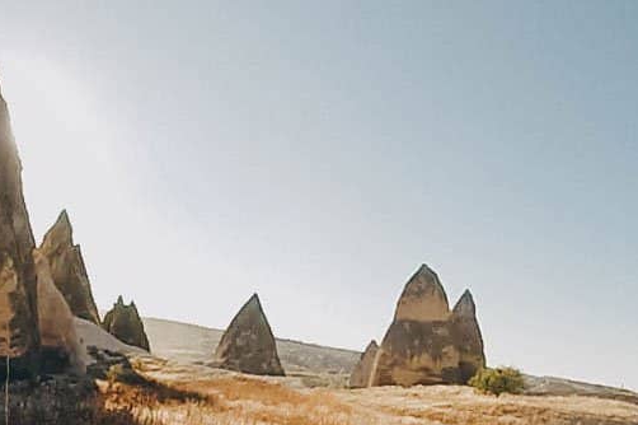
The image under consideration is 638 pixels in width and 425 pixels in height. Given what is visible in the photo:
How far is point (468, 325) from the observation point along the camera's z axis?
144ft

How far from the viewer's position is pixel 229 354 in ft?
158

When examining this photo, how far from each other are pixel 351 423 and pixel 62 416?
11.7m

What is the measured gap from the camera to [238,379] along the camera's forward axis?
1290 inches

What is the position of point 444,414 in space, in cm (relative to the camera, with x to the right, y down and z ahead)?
(475, 765, 2736)

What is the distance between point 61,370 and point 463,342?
86.9 feet

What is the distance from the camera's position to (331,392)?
3346 cm

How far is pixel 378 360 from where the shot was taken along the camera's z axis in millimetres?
42729

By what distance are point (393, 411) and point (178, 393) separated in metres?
9.00

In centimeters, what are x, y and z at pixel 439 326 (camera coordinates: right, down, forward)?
(706, 673, 4303)

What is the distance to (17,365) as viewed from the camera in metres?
18.9

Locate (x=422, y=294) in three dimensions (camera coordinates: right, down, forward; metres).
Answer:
(6.11, 4.91, 43.44)

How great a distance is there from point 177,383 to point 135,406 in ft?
35.4

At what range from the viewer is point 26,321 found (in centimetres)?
1947

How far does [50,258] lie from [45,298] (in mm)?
20051

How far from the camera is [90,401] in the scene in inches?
569

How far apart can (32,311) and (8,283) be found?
1.18m

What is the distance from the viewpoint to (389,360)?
139 ft
